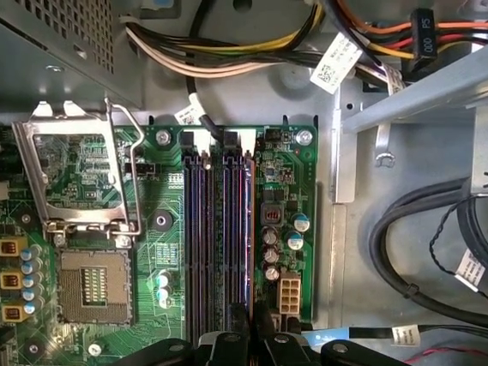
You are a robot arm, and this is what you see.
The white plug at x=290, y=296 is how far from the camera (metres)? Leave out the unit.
0.17

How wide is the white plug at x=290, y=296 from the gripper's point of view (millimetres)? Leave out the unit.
11

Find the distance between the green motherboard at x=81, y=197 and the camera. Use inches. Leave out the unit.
7

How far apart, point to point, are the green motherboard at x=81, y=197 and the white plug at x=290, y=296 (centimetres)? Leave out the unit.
12

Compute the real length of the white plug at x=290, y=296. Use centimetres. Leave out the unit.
2

